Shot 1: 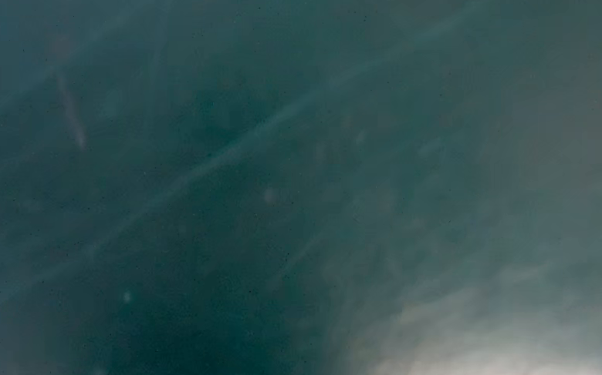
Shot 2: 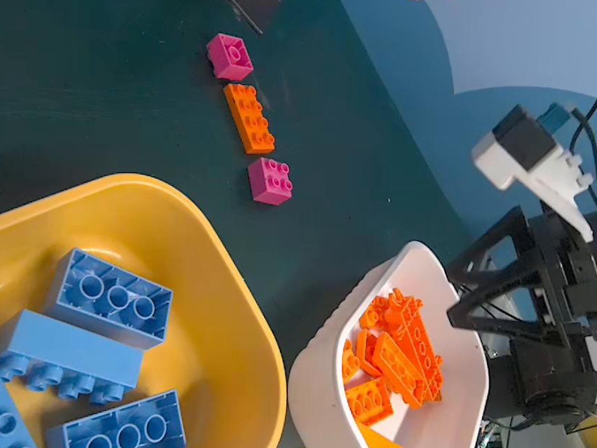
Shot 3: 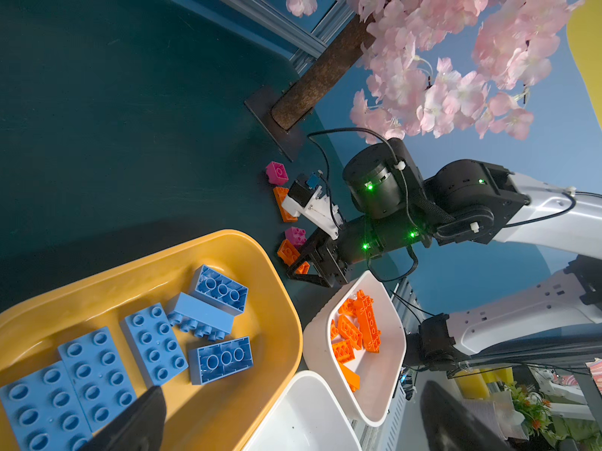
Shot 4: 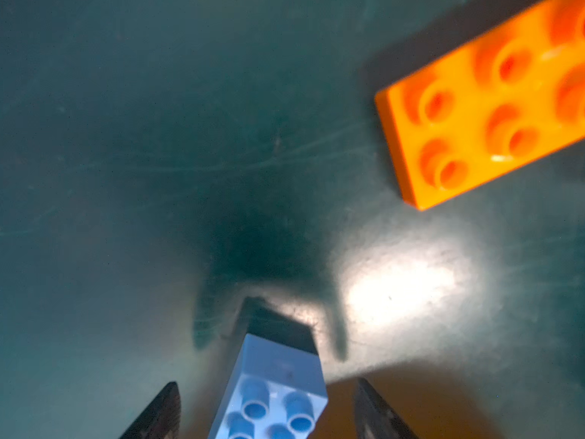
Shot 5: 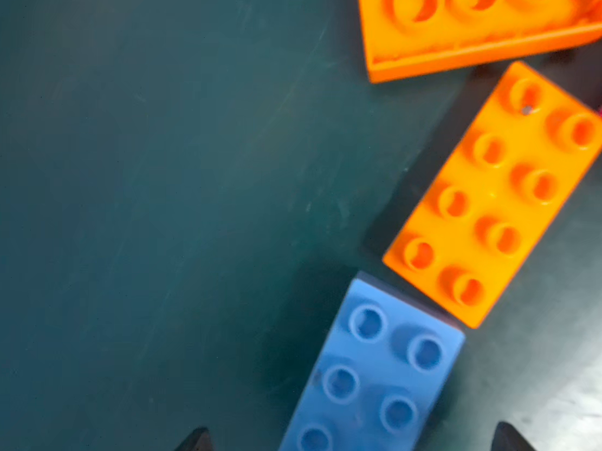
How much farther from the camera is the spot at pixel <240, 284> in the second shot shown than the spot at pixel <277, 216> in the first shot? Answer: 0.211m.
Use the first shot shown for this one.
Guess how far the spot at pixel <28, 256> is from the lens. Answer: 0.072m.
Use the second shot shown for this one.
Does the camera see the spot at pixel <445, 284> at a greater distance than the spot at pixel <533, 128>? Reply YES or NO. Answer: YES.
